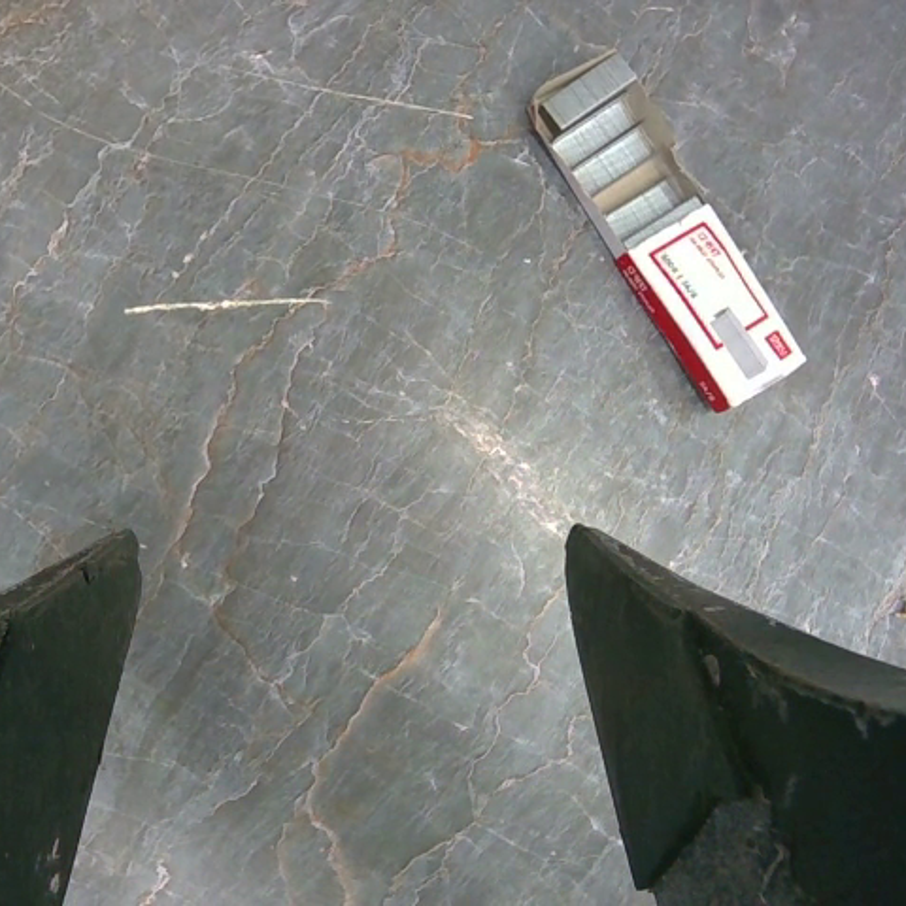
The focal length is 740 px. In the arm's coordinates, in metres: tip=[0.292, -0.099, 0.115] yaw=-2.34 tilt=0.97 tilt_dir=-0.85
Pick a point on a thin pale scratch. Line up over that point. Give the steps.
Thin pale scratch: pixel (352, 95)
Going straight down, the gripper lands at: (318, 541)
Gap right in the image ≈ 0.013 m
Gap up in the image ≈ 0.161 m
Image right, in the arm's axes = (cos(yaw), sin(yaw)) = (cos(-2.34), sin(-2.34)) = (-0.696, -0.718)
Image up, in the arm's axes = (-sin(yaw), cos(yaw)) = (0.718, -0.696)
Move = gap right · image right + gap up · image up = 0.013 · (-0.696, -0.718) + 0.161 · (0.718, -0.696) = (0.107, -0.121) m
New position = tip + move = (0.292, -0.099) + (0.107, -0.121) = (0.399, -0.220) m
Length of the move = √(0.107² + (-0.121)²) = 0.162 m
Lined up to begin with (within 0.02 m)? 0.162 ≥ 0.02, so no
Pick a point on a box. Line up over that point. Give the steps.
Box: pixel (599, 123)
Going straight down, the gripper lands at: (318, 541)
Gap right in the image ≈ 0.106 m
Gap up in the image ≈ 0.156 m
Image right, in the arm's axes = (cos(yaw), sin(yaw)) = (cos(-2.34), sin(-2.34)) = (-0.696, -0.718)
Image up, in the arm's axes = (-sin(yaw), cos(yaw)) = (0.718, -0.696)
Move = gap right · image right + gap up · image up = 0.106 · (-0.696, -0.718) + 0.156 · (0.718, -0.696) = (0.038, -0.185) m
New position = tip + move = (0.292, -0.099) + (0.038, -0.185) = (0.330, -0.284) m
Length of the move = √(0.038² + (-0.185)²) = 0.189 m
Lined up to begin with (within 0.02 m)? 0.189 ≥ 0.02, so no
